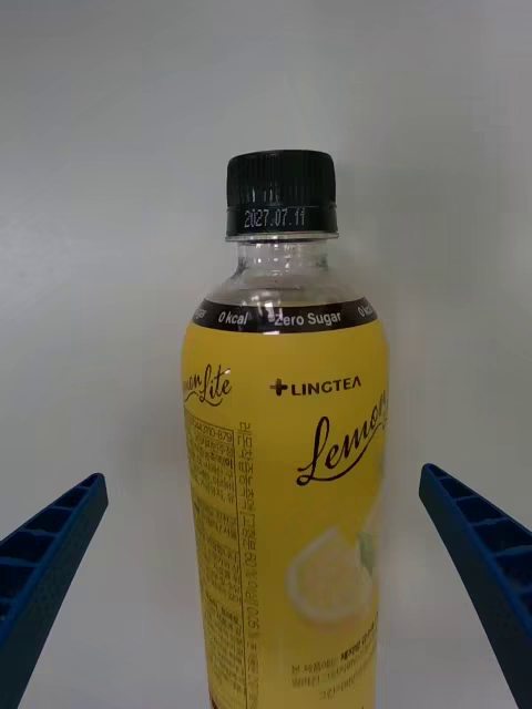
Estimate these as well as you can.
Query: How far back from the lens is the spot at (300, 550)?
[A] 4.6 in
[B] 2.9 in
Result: A
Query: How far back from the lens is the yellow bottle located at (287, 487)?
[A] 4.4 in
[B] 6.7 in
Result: A
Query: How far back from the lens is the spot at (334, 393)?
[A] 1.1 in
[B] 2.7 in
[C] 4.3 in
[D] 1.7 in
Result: C
